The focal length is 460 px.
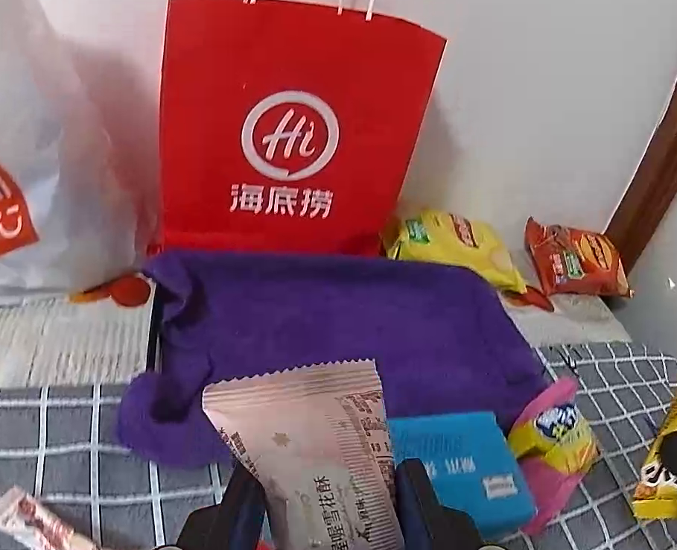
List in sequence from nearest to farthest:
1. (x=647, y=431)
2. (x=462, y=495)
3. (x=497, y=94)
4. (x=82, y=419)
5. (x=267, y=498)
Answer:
(x=267, y=498) → (x=462, y=495) → (x=82, y=419) → (x=647, y=431) → (x=497, y=94)

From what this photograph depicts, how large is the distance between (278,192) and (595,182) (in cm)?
50.1

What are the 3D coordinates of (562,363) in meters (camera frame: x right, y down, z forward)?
(0.244, 0.087, 0.448)

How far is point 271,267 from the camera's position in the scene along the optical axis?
17.42 inches

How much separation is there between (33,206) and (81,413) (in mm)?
173

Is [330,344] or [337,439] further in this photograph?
[330,344]

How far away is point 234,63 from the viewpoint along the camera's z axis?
1.095 ft

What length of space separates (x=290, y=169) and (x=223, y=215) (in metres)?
0.077

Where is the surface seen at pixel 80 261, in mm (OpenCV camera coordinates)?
(-233, -21, 370)

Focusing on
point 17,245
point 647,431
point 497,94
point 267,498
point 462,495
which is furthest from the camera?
point 497,94

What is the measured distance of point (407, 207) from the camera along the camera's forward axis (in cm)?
56.0

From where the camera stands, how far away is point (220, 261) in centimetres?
42.7

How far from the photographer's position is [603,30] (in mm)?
462

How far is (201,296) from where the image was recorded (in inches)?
16.27

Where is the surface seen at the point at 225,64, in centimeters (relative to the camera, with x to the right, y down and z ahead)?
(-8.7, -17.1, 33.2)

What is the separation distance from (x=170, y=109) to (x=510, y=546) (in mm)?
428

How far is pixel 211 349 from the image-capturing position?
0.367 metres

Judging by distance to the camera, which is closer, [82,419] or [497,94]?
[82,419]

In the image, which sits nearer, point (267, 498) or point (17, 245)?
point (267, 498)

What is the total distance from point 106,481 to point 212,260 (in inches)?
9.03

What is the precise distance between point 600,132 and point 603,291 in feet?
0.780

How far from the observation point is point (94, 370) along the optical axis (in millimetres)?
326

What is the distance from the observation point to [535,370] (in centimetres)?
37.7
